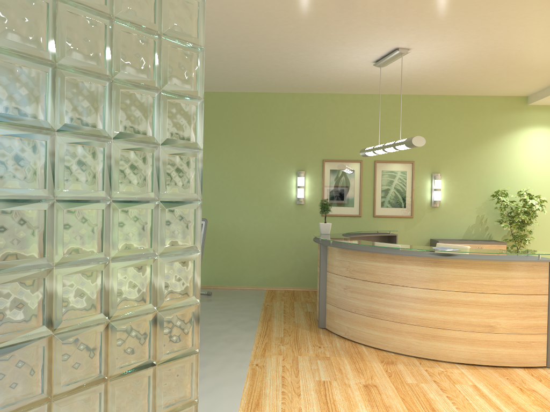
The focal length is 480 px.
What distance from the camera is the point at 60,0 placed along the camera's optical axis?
4.63 feet

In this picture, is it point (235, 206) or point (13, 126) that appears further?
point (235, 206)

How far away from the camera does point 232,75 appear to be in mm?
7296

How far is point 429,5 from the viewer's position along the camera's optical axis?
4.55 metres

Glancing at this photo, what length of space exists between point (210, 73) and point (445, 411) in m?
5.52

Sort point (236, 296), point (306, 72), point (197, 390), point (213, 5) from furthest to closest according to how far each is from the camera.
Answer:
point (236, 296), point (306, 72), point (213, 5), point (197, 390)

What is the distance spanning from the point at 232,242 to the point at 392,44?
4348mm

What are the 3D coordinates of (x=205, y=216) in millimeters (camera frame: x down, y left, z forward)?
(196, 1238, 8478)

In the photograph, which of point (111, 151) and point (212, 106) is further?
point (212, 106)

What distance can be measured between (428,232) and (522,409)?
4.84m

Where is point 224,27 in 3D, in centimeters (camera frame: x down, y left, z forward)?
(-197, 55, 524)

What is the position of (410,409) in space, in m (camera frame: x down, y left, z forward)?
(1.58, -1.05, 3.70)

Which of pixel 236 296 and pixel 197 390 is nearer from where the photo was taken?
pixel 197 390

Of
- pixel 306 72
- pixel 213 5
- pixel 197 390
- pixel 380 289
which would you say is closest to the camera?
pixel 197 390

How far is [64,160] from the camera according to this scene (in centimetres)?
144

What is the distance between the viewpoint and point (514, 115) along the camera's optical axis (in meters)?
8.32

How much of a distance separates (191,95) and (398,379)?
3.52 m

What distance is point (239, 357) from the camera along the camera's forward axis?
15.9ft

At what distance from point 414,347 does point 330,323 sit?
1190 mm

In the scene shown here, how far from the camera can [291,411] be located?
11.9 ft

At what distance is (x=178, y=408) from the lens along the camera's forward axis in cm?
181

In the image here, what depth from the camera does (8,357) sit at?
1308 millimetres

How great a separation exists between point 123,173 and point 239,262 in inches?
274
